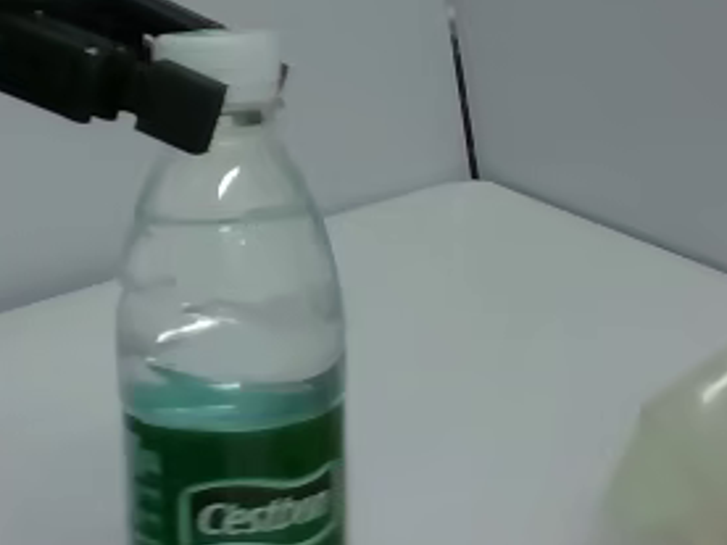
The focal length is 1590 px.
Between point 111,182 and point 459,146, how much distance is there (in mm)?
216

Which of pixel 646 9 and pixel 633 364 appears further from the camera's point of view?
pixel 646 9

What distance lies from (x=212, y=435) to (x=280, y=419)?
1.8cm

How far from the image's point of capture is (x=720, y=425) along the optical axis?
535mm

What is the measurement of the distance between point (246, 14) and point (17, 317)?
21.2 cm

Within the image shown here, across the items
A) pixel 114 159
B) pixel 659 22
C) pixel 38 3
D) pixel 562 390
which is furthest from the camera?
pixel 114 159

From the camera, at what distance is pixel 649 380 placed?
66.7cm

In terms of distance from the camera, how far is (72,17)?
41.6 cm

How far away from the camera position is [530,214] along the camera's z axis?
89.1 centimetres

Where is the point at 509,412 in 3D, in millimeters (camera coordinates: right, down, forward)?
(60, 58, 660)

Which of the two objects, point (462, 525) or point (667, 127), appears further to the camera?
point (667, 127)

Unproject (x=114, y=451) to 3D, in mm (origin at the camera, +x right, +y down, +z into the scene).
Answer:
(-107, 77, 682)

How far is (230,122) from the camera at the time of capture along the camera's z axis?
0.411m

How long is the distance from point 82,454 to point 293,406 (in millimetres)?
298

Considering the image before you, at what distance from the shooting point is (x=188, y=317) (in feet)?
1.334

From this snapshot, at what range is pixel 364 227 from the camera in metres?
0.912

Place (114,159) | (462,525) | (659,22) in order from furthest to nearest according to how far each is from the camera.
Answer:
(114,159), (659,22), (462,525)

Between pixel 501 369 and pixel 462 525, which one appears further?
pixel 501 369

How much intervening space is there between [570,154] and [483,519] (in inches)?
13.22

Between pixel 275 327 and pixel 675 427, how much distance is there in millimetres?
174

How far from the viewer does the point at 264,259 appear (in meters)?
0.408

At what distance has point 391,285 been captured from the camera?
0.818m

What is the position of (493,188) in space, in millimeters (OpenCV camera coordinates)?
(78, -50, 950)
